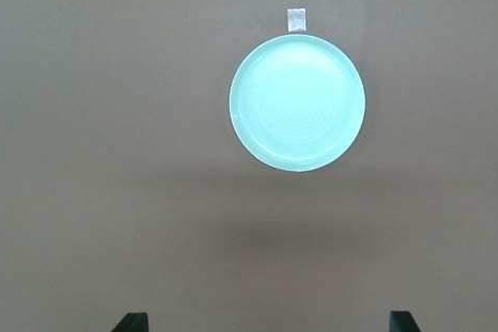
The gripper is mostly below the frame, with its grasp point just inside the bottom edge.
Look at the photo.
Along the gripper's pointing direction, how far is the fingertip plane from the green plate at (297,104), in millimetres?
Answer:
Around 419mm
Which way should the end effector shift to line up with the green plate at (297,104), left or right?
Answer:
Right
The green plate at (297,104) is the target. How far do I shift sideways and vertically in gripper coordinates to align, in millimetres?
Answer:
13mm to the right and 113mm up
